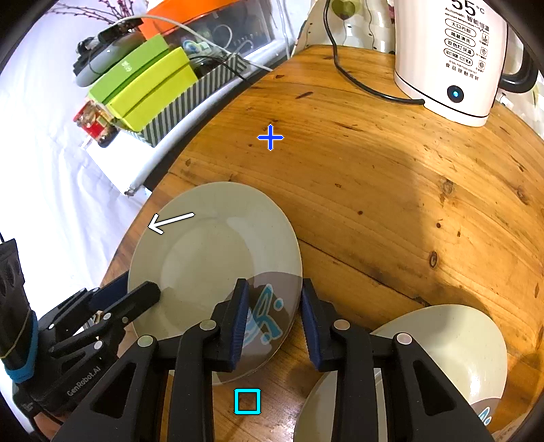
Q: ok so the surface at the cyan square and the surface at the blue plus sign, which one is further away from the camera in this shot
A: the surface at the blue plus sign
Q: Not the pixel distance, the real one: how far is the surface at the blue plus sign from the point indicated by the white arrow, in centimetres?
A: around 14.0 cm
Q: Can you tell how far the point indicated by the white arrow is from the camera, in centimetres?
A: around 16.4 cm
